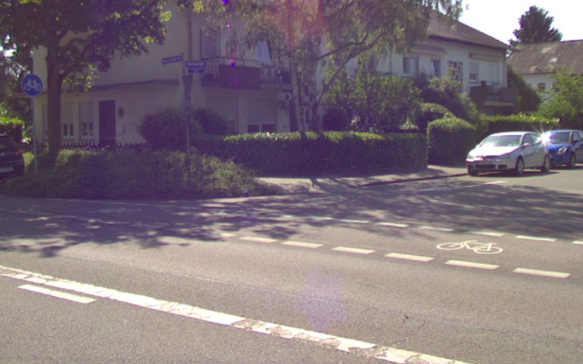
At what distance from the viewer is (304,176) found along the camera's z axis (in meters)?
20.9

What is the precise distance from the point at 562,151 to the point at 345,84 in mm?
8757

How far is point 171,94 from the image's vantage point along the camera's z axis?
2550 centimetres

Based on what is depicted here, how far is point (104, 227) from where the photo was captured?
9866 millimetres

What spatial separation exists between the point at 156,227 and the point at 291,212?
292cm

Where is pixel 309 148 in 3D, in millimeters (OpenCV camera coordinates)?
(546, -1056, 21004)

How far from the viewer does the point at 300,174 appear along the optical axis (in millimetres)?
20879

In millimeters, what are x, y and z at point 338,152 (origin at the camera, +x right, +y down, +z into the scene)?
(1506, -949, 21627)

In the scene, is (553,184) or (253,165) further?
(253,165)

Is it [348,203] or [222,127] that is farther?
[222,127]

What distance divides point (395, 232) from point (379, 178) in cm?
1224

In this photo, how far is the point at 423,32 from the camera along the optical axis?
72.1 ft

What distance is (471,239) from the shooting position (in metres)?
9.09

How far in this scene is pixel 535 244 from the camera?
8.73m

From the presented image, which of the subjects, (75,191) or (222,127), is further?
(222,127)

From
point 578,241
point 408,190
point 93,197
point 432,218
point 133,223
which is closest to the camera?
point 578,241

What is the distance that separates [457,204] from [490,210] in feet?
4.55

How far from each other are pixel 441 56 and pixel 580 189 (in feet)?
76.1

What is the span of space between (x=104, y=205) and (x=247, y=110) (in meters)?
15.0

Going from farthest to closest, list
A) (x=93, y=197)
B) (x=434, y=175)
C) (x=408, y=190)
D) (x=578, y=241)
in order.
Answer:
(x=434, y=175) > (x=408, y=190) > (x=93, y=197) > (x=578, y=241)

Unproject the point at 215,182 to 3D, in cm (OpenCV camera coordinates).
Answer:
(-188, -1, 1610)

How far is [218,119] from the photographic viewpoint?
78.9 ft

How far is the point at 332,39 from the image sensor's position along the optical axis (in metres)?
22.9
